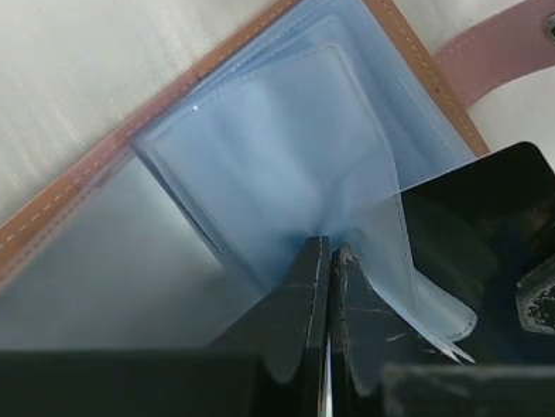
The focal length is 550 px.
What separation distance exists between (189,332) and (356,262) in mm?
46

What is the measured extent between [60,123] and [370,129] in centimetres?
7.9

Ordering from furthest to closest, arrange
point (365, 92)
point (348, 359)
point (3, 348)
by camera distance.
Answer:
1. point (365, 92)
2. point (3, 348)
3. point (348, 359)

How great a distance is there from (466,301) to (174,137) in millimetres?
87

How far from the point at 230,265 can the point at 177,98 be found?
0.044 metres

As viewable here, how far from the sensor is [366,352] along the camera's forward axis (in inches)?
3.02

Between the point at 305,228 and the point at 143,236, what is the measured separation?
0.041m

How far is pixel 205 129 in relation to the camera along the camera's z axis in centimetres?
13.7

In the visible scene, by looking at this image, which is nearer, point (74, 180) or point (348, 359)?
point (348, 359)

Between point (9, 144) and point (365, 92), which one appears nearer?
point (9, 144)

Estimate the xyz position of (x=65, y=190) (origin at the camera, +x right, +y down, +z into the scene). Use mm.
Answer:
(-48, -4, 130)

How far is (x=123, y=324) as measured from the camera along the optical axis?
0.444 feet

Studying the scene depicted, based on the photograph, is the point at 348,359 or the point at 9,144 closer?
the point at 348,359

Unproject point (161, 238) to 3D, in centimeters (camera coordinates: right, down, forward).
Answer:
(-2.8, 0.7, 13.6)

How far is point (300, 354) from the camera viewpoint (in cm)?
7.7

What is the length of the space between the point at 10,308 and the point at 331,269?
0.071 meters

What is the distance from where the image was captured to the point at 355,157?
0.149 metres

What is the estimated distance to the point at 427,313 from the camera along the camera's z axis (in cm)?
15.4

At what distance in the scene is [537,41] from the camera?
0.150 m

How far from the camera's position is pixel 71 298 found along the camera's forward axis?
0.427 feet

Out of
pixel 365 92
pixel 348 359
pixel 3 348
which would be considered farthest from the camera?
pixel 365 92

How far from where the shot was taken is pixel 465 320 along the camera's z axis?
5.81 inches

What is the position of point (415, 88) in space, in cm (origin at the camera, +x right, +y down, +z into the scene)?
(4.1, -3.5, 15.8)
